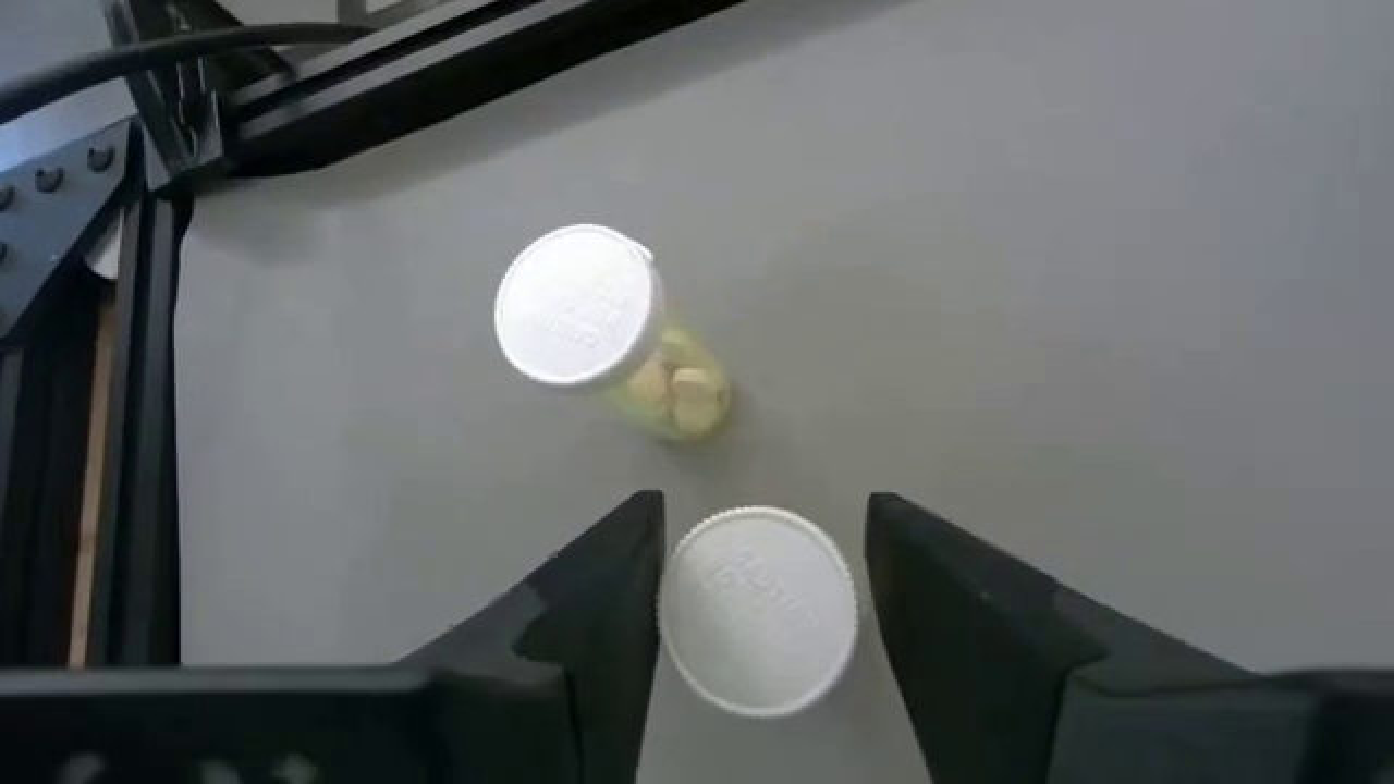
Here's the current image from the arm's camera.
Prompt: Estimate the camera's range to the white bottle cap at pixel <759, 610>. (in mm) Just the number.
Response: 90

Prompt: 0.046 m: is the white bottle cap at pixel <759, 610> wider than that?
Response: No.

